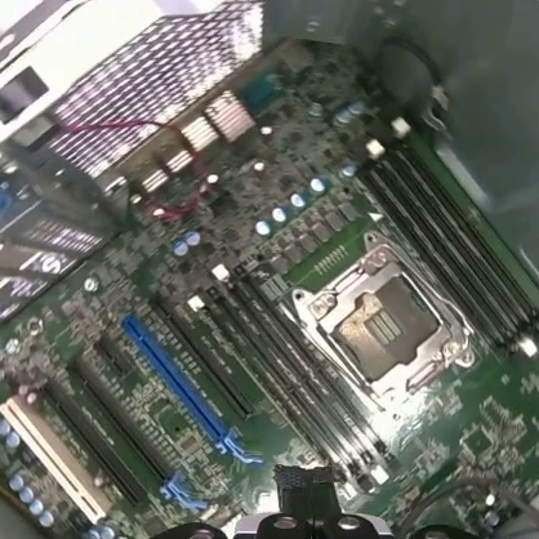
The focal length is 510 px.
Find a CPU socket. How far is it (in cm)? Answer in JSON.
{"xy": [381, 321], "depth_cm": 31.0}
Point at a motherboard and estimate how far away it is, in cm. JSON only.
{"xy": [324, 310], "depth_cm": 30.4}
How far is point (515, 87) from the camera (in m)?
0.22
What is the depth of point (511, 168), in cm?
26.3
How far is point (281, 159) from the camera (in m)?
0.31
